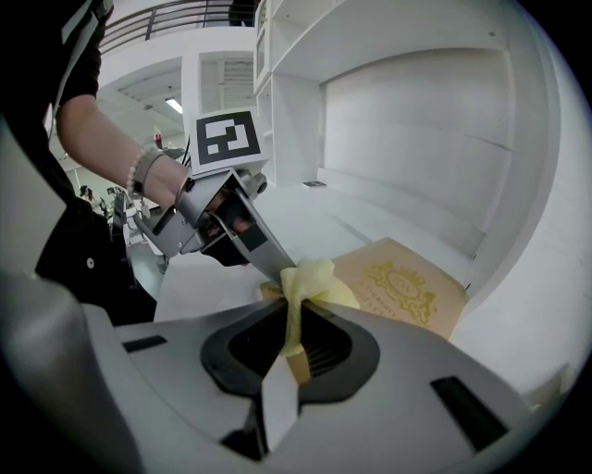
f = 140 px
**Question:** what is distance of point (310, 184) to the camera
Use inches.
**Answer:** 25.3

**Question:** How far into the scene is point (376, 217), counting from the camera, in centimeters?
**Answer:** 34.8

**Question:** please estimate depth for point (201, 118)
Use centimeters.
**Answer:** 8.3

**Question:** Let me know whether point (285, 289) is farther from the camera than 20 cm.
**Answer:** No.

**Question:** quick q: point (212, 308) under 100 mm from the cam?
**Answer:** No.

